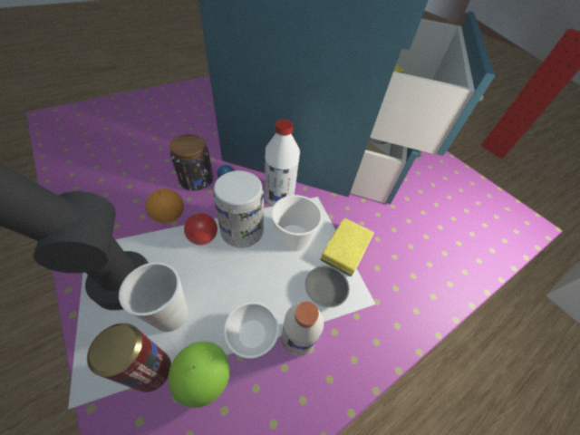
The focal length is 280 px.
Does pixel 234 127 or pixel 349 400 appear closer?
pixel 349 400

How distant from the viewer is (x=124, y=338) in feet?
0.98

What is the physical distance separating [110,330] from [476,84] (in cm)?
58.7

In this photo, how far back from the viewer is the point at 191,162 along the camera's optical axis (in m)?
0.55

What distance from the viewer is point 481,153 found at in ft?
6.67

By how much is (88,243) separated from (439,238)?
0.61 m

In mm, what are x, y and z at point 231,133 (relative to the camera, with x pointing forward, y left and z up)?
(612, 129, 185)

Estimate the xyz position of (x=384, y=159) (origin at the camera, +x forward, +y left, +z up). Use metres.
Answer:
(0.549, -0.187, 0.116)

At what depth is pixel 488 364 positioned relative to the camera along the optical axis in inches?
44.47

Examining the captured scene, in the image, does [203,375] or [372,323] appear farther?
[372,323]

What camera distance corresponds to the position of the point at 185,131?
0.75 metres

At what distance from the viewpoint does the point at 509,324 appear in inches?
48.86

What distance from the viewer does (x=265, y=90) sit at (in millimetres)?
510

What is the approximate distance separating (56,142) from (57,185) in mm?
159

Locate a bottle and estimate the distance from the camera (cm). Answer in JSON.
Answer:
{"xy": [281, 163], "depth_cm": 51.0}

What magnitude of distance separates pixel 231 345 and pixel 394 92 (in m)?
0.47

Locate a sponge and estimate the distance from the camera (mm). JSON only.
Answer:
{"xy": [346, 246], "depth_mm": 524}

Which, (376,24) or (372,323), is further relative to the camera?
(372,323)

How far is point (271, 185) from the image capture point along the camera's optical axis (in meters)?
0.56

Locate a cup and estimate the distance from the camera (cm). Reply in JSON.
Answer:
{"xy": [153, 294], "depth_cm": 42.6}

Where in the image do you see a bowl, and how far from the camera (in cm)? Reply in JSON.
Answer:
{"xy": [327, 286], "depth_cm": 49.5}
